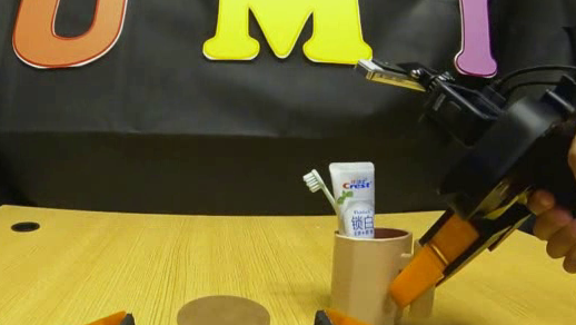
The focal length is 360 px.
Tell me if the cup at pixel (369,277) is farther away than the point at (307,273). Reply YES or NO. NO.
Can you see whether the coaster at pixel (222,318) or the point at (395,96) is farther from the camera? My answer is the point at (395,96).
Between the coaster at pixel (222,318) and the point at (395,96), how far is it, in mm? Straight line: 602 millimeters.
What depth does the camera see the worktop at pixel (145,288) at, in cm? Its depth is about 34.8 centimeters.
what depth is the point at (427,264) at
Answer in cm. 26.9 centimeters, roughly.
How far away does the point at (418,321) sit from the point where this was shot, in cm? The depth is 32.3 centimeters.
